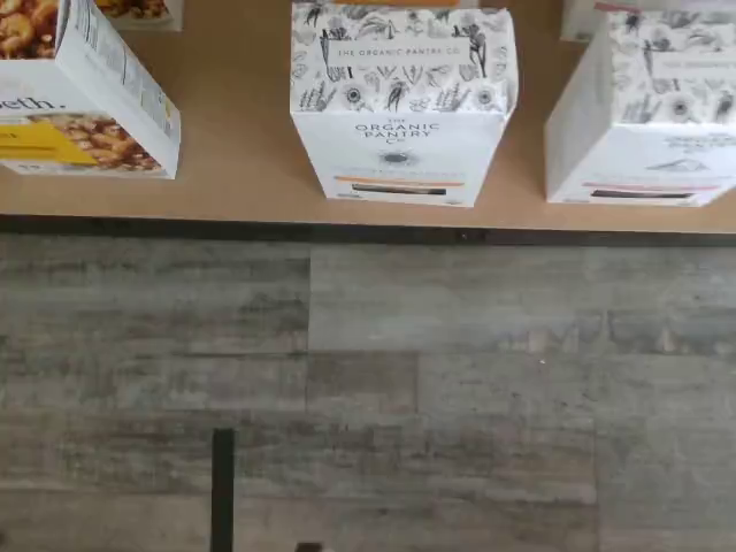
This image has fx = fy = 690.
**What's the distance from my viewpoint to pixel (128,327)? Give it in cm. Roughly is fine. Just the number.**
63

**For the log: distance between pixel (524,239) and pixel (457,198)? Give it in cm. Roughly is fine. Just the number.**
10

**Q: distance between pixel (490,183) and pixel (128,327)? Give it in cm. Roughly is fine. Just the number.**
34

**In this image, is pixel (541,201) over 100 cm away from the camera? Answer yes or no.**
No.

